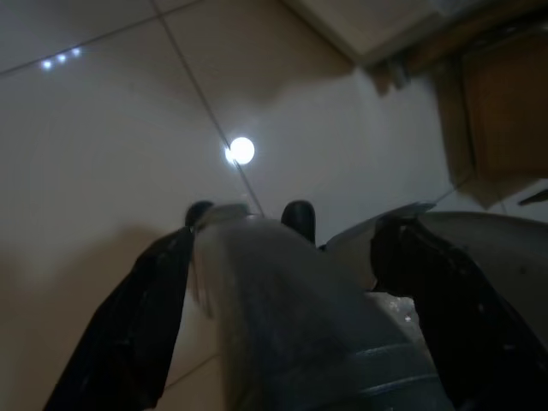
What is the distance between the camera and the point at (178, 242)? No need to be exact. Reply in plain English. 10 centimetres, roughly.
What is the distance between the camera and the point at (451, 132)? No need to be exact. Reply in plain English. 80 centimetres, roughly.
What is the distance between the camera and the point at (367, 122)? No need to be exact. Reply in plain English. 69 centimetres, roughly.
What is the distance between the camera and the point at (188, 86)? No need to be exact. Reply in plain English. 58 centimetres, roughly.
